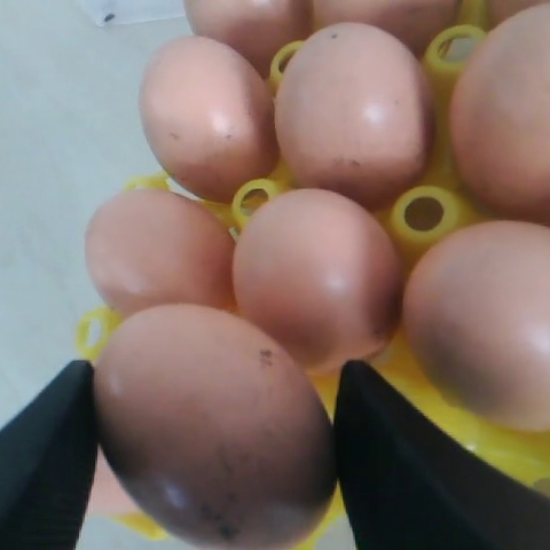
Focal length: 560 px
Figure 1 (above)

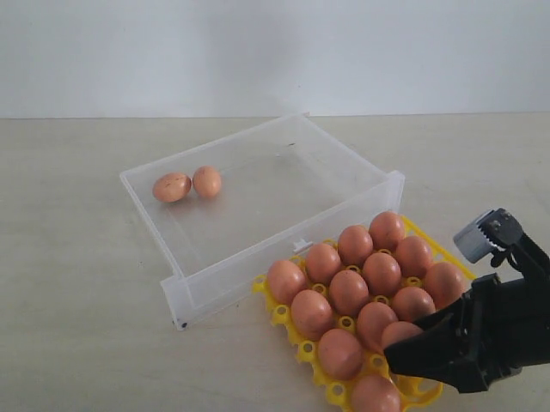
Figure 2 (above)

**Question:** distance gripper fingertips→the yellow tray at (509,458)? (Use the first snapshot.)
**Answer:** about 2.7in

